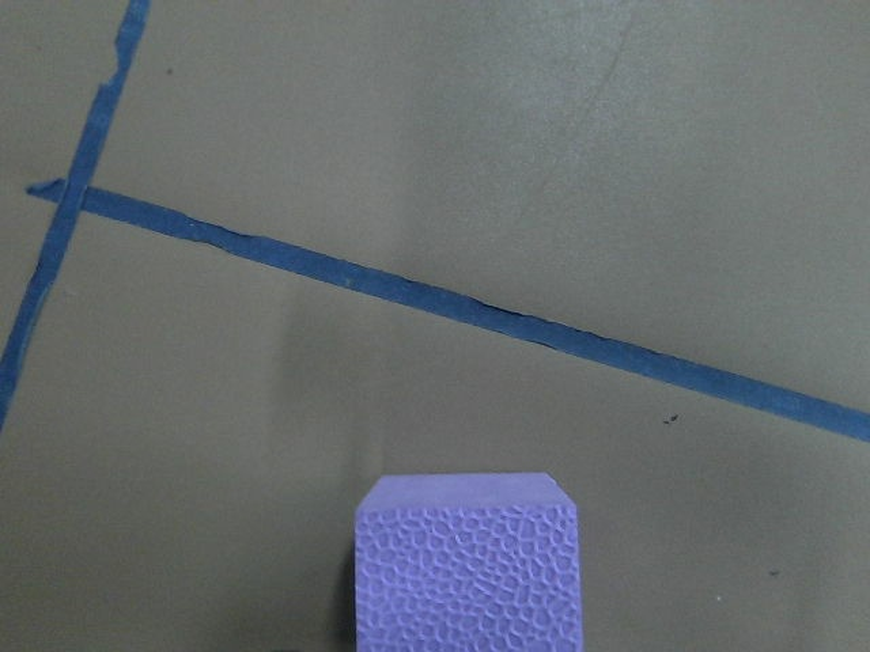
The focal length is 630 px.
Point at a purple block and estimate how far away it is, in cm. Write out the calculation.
Pixel: (469, 556)
Opposite edges: (356, 562), (578, 562)
Apparent span = 578 - 356 = 222 px
Actual span ~ 5.9 cm
Distance = focal length * actual span / apparent span = 630 * 5.9 / 222 = 16.7 cm
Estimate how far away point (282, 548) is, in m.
0.23
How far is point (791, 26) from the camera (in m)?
0.24
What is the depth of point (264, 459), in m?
0.23
